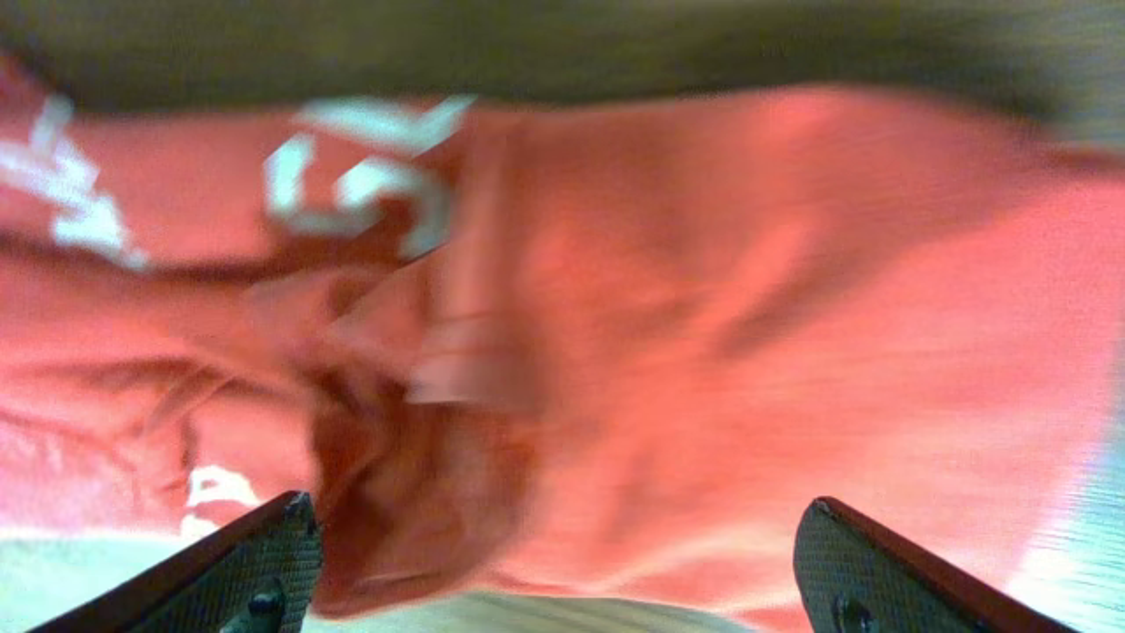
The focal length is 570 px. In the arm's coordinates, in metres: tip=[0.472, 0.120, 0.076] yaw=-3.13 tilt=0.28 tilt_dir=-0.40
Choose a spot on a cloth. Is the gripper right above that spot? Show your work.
Cloth: at (674, 305)
Where the gripper would land: (626, 357)
Offset right in the image ≈ 0.012 m
Offset up in the image ≈ 0.017 m
Image right, in the arm's axes = (cos(yaw), sin(yaw)) = (cos(-3.13), sin(-3.13)) = (-1.000, -0.012)
Image up, in the arm's axes = (-sin(yaw), cos(yaw)) = (0.012, -1.000)
Move = offset right × image right + offset up × image up = 0.012 × (-1.000, -0.012) + 0.017 × (0.012, -1.000) = (-0.012, -0.017) m
Goal = tip + move = (0.472, 0.120) + (-0.012, -0.017) = (0.460, 0.103) m
Length of the move = √((-0.012)² + (-0.017)²) = 0.021 m
Lined up (within 0.02 m)? 0.021 ≥ 0.02, so no
